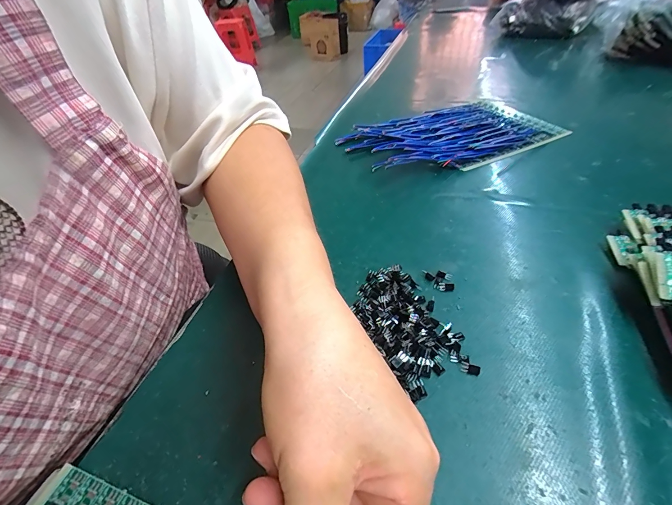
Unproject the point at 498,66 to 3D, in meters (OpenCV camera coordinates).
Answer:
(0.496, -0.568, 1.034)

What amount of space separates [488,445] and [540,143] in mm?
419

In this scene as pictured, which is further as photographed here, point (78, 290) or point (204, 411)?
point (204, 411)

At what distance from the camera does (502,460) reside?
183 millimetres

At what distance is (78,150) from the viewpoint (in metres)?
0.169

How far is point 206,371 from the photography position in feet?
0.750

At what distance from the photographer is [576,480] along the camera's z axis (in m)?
0.173

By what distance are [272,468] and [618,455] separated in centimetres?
18.1

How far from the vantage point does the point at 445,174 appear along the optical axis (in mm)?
410

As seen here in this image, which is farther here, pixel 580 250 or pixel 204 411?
pixel 580 250

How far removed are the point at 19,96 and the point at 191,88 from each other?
0.321 ft

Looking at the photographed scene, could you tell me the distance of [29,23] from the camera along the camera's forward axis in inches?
5.63

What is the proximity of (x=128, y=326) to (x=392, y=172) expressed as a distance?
31.5cm

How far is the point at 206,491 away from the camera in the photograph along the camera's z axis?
178 millimetres

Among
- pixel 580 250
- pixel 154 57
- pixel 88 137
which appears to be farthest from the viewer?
pixel 580 250

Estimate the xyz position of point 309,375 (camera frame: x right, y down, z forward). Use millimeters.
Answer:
(-11, 48, 133)

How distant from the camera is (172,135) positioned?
0.811 ft

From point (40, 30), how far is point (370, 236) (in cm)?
25.6

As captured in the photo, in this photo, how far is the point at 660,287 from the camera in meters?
0.223

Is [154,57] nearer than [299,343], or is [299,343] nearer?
[299,343]

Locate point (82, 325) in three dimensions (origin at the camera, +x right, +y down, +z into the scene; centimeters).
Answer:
(-14.0, 4.1, 18.7)

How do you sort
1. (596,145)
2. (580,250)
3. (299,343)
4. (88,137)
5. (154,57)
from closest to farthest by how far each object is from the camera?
(299,343), (88,137), (154,57), (580,250), (596,145)

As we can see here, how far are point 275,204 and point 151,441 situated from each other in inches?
6.20
